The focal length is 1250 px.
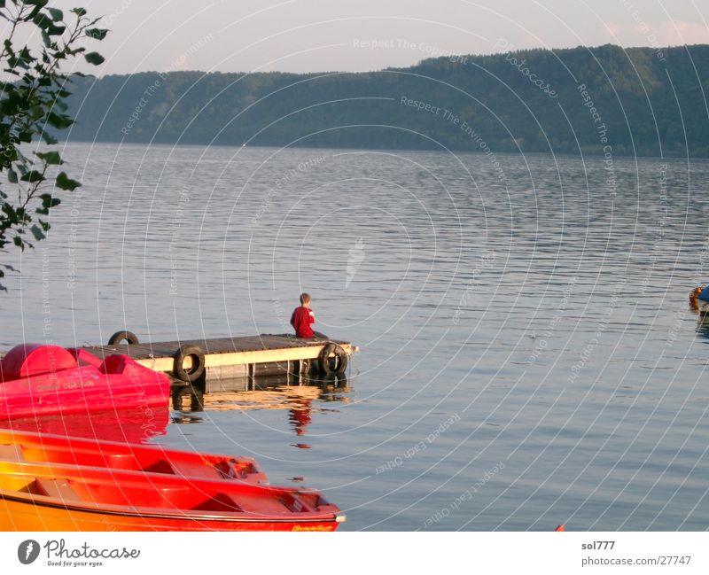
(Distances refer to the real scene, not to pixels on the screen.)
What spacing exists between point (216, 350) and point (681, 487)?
45.3ft

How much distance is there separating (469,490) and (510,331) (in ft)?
65.8

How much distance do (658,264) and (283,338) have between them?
1513 inches

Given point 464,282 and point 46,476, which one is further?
point 464,282

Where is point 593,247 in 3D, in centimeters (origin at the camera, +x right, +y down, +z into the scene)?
(1515, -253, 7944)

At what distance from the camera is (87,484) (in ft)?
61.3

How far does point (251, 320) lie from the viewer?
44656 millimetres

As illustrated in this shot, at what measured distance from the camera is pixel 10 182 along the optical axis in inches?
429

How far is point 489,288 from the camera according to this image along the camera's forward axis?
56.0 m

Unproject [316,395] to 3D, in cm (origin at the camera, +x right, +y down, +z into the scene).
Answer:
(-99, 285, 3303)

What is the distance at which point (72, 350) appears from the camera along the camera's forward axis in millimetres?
29812

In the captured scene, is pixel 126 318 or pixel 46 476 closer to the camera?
pixel 46 476

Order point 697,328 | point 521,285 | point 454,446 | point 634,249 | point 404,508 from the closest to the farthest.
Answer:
point 404,508
point 454,446
point 697,328
point 521,285
point 634,249

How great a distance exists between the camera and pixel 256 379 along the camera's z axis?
34219mm

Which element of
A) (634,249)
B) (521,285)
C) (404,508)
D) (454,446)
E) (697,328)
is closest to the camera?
(404,508)

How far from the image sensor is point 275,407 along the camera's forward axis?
31172mm

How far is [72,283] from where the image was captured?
5362cm

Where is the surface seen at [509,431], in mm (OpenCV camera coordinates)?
(3552, 3318, 28766)

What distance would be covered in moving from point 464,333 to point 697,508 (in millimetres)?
20287

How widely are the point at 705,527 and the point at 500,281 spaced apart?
121 feet

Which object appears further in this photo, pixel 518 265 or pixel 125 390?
pixel 518 265

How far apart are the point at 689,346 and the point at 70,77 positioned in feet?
114

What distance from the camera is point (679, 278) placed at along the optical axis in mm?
62250
